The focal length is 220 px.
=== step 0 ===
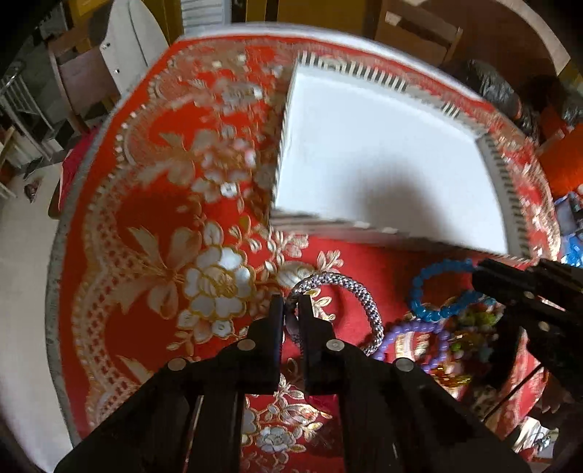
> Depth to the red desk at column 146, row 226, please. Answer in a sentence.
It's about 15 cm away.
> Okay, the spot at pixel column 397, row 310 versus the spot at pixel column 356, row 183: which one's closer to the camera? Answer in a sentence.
That would be the spot at pixel column 397, row 310.
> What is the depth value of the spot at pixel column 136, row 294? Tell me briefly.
13 cm from the camera.
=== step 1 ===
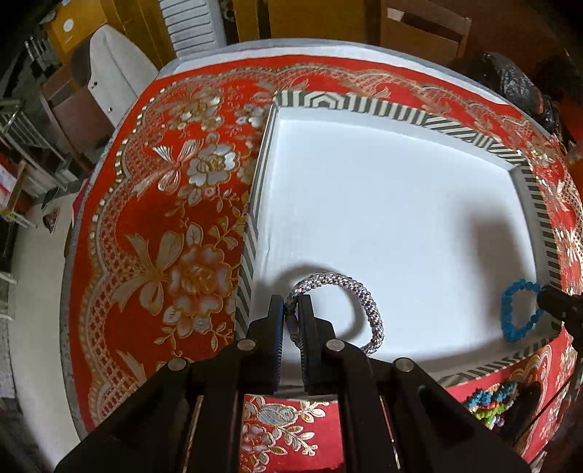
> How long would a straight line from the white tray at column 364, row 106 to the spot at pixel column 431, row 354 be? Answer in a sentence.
I'd say 22 cm.
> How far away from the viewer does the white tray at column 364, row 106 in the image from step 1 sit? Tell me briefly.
Estimated at 17 cm.
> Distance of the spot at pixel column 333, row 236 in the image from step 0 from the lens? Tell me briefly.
Maybe 16 cm.
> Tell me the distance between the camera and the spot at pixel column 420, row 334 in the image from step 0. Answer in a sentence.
Its depth is about 15 cm.
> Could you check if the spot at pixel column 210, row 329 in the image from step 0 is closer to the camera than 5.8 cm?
no
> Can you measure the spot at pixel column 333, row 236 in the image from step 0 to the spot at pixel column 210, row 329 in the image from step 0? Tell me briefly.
Around 11 cm.
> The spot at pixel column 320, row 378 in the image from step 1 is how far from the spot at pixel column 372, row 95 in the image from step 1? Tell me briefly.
Around 29 cm.
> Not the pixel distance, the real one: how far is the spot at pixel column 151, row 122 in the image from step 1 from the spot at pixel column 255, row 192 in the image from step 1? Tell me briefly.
Close to 21 cm.
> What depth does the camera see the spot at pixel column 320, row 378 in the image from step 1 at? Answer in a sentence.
The camera is 7 cm from the spot at pixel column 320, row 378 in the image from step 1.
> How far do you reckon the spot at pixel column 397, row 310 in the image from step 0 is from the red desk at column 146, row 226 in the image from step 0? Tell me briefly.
Around 21 cm, point to point.
